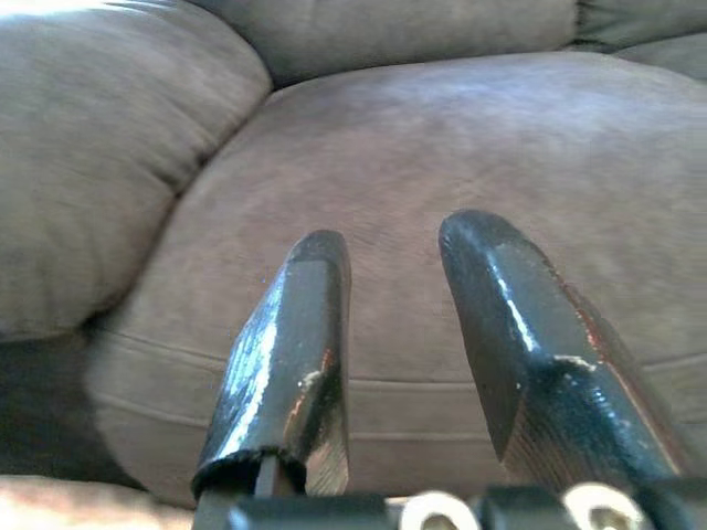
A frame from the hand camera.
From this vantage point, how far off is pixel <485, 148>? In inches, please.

12.7

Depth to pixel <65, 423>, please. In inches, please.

12.2

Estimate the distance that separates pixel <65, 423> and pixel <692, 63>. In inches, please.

27.3

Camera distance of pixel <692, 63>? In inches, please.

18.9

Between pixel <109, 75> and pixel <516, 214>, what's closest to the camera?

pixel <516, 214>

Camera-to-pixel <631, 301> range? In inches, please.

9.7

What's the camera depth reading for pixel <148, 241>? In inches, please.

11.7

